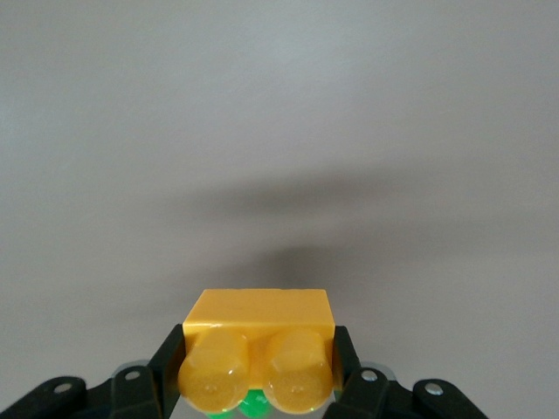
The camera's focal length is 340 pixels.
Is the yellow block at (260, 346) more distant from the camera than 30 centimeters? Write 1 for yes and 0 for no.
Answer:
0
What's the camera's distance to the spot at pixel (127, 341) in centimetres? Leave out the unit.
Answer:
33.0
Tell me how far into the scene the spot at pixel (428, 349) sits, measured from the camera. Use centimetres. Leave out the unit.
Answer:
32.5
is the spot at pixel (329, 326) nearer to camera compared to the spot at pixel (485, 388)
Write 1 for yes and 0 for no.
Answer:
1
70 centimeters: is the spot at pixel (357, 248) farther than that from the camera? Write 1 for yes and 0 for no.
Answer:
0
Is the spot at pixel (324, 406) less than 66 centimeters away from where the picture was taken? Write 1 for yes and 0 for no.
Answer:
1
